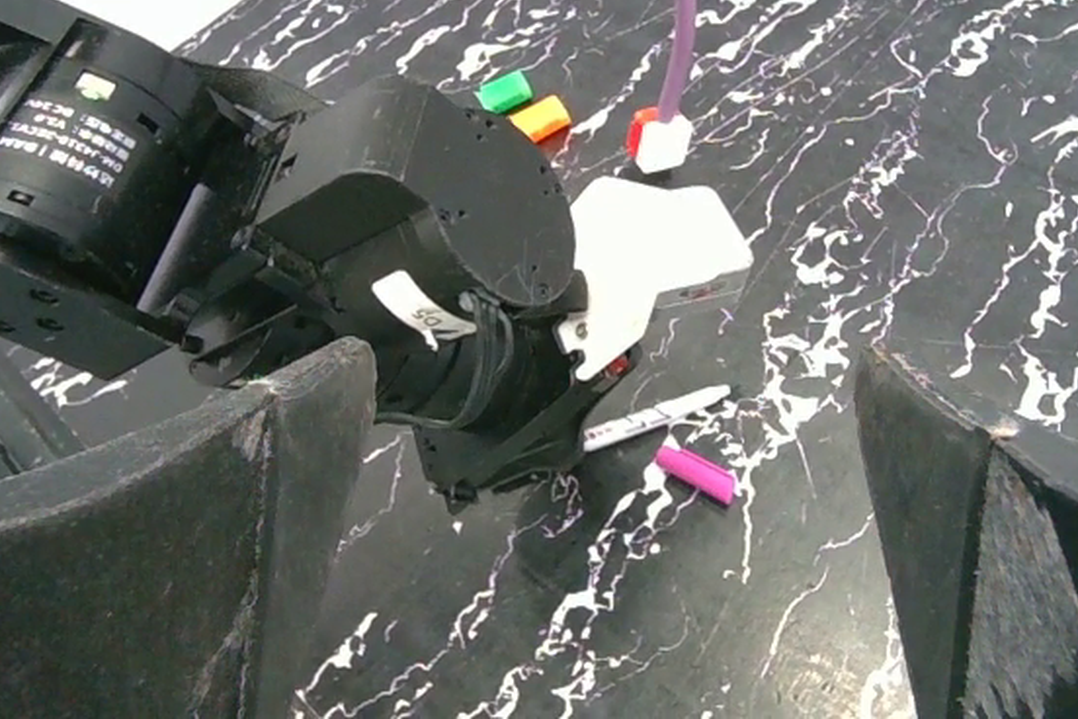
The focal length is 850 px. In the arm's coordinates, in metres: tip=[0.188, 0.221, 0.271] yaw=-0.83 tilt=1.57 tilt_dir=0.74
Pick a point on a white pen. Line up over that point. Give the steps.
White pen: pixel (657, 417)
Going straight down, the gripper lands at: (744, 700)
Error right in the image ≈ -0.033 m
Error up in the image ≈ 0.131 m
Image right, in the arm's axes = (cos(yaw), sin(yaw)) = (cos(-0.83), sin(-0.83)) = (0.675, -0.738)
Image up, in the arm's axes = (-sin(yaw), cos(yaw)) = (0.738, 0.675)
Move = error right × image right + error up × image up = -0.033 × (0.675, -0.738) + 0.131 × (0.738, 0.675) = (0.074, 0.113) m
Goal = tip + move = (0.188, 0.221) + (0.074, 0.113) = (0.262, 0.334) m
Length of the move = √(0.074² + 0.113²) = 0.135 m
Lined up before the move (within 0.02 m)? 0.135 ≥ 0.02, so no
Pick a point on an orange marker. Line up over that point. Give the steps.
Orange marker: pixel (547, 114)
Going straight down, the gripper lands at: (744, 700)
Error right in the image ≈ -0.100 m
Error up in the image ≈ 0.350 m
Image right, in the arm's axes = (cos(yaw), sin(yaw)) = (cos(-0.83), sin(-0.83)) = (0.675, -0.738)
Image up, in the arm's axes = (-sin(yaw), cos(yaw)) = (0.738, 0.675)
Move = error right × image right + error up × image up = -0.100 × (0.675, -0.738) + 0.350 × (0.738, 0.675) = (0.191, 0.310) m
Goal = tip + move = (0.188, 0.221) + (0.191, 0.310) = (0.379, 0.531) m
Length of the move = √(0.191² + 0.310²) = 0.364 m
Lined up before the move (within 0.02 m)? 0.364 ≥ 0.02, so no
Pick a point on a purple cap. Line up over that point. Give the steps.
Purple cap: pixel (680, 464)
Going straight down, the gripper lands at: (744, 700)
Error right in the image ≈ -0.022 m
Error up in the image ≈ 0.102 m
Image right, in the arm's axes = (cos(yaw), sin(yaw)) = (cos(-0.83), sin(-0.83)) = (0.675, -0.738)
Image up, in the arm's axes = (-sin(yaw), cos(yaw)) = (0.738, 0.675)
Move = error right × image right + error up × image up = -0.022 × (0.675, -0.738) + 0.102 × (0.738, 0.675) = (0.060, 0.085) m
Goal = tip + move = (0.188, 0.221) + (0.060, 0.085) = (0.248, 0.306) m
Length of the move = √(0.060² + 0.085²) = 0.104 m
Lined up before the move (within 0.02 m)? 0.104 ≥ 0.02, so no
